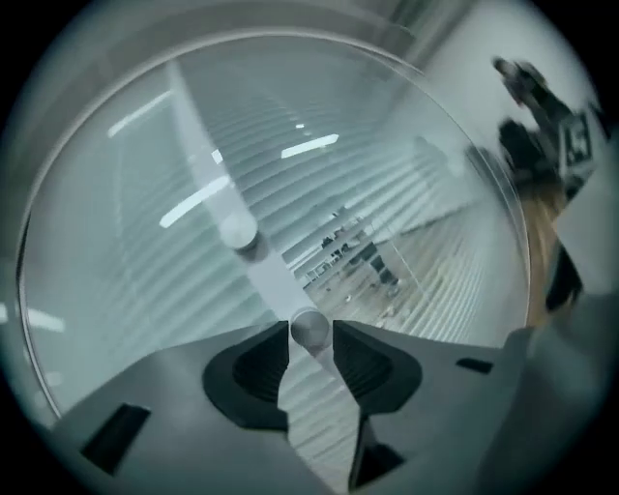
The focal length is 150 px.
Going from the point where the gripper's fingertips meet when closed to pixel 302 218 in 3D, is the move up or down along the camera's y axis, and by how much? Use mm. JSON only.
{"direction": "up", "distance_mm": 90}

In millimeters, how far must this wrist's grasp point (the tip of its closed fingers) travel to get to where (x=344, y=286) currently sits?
72

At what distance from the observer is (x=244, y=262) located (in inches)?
4.79

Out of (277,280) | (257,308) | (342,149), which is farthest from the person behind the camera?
(342,149)

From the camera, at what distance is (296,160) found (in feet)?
0.648

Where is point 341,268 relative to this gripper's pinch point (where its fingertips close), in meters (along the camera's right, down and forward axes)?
(0.031, -0.028, 0.067)

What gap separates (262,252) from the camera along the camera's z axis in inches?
5.01

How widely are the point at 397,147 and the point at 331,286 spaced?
1.093 feet

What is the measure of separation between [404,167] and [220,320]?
0.403m

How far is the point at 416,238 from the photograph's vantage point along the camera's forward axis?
0.212 m

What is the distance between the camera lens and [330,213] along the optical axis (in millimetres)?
190

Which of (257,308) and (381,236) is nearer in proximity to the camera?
(257,308)

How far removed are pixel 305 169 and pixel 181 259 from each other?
0.203 metres

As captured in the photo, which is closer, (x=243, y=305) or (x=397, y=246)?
(x=243, y=305)

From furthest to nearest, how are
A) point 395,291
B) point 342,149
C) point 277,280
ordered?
point 342,149 → point 395,291 → point 277,280

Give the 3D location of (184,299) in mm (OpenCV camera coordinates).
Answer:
(-147, 60, 133)

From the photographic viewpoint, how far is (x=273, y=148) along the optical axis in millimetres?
196

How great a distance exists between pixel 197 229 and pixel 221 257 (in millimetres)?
49

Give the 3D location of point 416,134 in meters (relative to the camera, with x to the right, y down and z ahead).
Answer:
(0.298, -0.319, 0.295)

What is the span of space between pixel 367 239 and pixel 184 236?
23.7 centimetres

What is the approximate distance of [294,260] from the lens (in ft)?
0.550

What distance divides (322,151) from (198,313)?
28.5 cm

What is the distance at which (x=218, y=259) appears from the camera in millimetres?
150

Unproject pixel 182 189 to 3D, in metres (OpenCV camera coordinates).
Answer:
(-0.177, -0.081, 0.155)

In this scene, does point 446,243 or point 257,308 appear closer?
point 257,308

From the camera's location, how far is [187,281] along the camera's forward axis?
138 millimetres

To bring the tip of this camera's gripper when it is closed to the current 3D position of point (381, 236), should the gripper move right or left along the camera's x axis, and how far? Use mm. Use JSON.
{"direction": "right", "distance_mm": 94}
